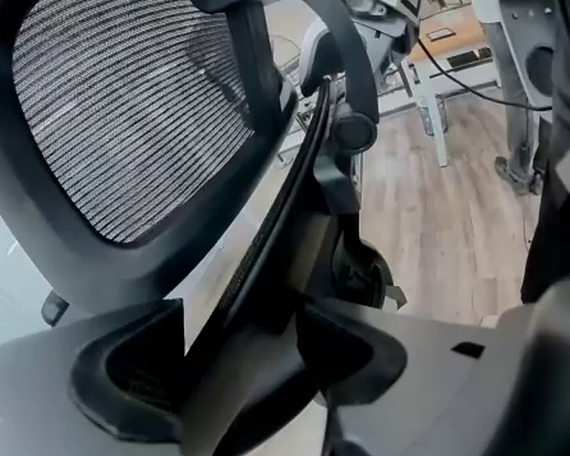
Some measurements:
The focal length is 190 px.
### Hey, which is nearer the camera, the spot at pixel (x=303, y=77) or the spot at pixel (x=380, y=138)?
spot at pixel (x=303, y=77)

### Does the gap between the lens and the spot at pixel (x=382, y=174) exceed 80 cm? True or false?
True.

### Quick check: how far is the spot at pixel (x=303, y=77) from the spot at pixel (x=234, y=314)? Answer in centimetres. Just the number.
28.4

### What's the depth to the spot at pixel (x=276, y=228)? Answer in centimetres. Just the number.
10.8

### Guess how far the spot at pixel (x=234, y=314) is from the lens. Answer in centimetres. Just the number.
9.1

